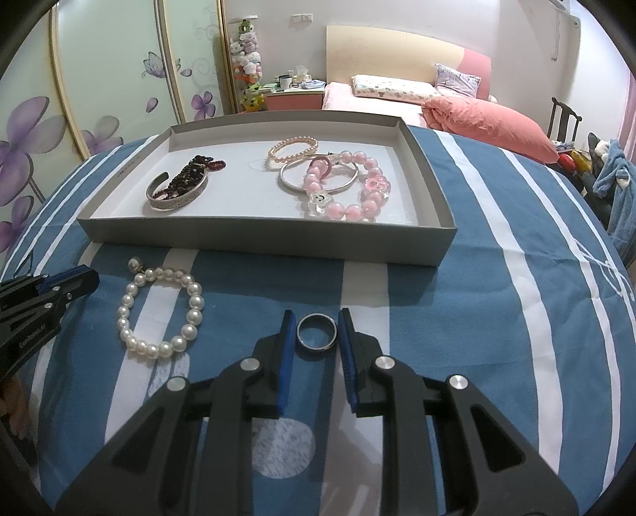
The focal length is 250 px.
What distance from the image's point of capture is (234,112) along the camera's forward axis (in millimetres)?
1885

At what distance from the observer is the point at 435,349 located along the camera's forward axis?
4.47 inches

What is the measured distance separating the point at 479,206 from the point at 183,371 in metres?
0.27

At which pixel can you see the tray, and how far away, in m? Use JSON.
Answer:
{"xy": [278, 238], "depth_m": 0.140}

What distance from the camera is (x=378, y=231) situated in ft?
0.41

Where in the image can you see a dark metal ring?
(317, 332)

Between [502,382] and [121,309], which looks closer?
[502,382]

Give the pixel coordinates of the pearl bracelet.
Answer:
(158, 314)

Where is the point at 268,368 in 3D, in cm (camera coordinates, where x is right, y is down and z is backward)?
(-1.7, 3.8, -7.8)

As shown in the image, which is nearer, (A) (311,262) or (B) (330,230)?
(B) (330,230)

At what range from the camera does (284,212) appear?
0.18m

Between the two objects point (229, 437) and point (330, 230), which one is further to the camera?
point (330, 230)

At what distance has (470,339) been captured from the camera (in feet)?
0.38

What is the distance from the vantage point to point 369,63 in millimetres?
1461

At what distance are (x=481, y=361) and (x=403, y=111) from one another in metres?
1.51

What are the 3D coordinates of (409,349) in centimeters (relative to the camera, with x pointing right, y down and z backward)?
(4.8, 4.7, -11.5)

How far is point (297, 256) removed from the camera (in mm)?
155

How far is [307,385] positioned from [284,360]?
0.03m

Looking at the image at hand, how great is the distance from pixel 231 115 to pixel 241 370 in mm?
310

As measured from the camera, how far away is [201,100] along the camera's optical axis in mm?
1358
